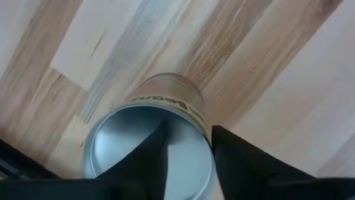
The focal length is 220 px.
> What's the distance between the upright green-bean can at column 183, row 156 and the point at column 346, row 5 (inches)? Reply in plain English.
From the upright green-bean can at column 183, row 156 to the point at column 346, row 5 it is 7.2 inches.
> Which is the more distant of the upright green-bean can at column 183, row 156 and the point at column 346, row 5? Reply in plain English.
Given the upright green-bean can at column 183, row 156 and the point at column 346, row 5, the farther one from the lens is the point at column 346, row 5.
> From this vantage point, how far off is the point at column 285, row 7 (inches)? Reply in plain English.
The depth of the point at column 285, row 7 is 7.0 inches.
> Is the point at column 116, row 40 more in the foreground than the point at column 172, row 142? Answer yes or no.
no
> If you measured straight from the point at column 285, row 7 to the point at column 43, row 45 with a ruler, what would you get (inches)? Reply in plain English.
A string stretched from the point at column 285, row 7 to the point at column 43, row 45 would measure 8.6 inches.
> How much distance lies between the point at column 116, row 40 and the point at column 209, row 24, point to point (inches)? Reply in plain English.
The real-world distance between the point at column 116, row 40 and the point at column 209, row 24 is approximately 3.3 inches.
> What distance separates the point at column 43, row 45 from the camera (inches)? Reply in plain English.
In this image, the depth of the point at column 43, row 45 is roughly 7.8 inches.
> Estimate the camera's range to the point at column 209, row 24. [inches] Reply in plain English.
The distance between the lens and the point at column 209, row 24 is 7.3 inches.
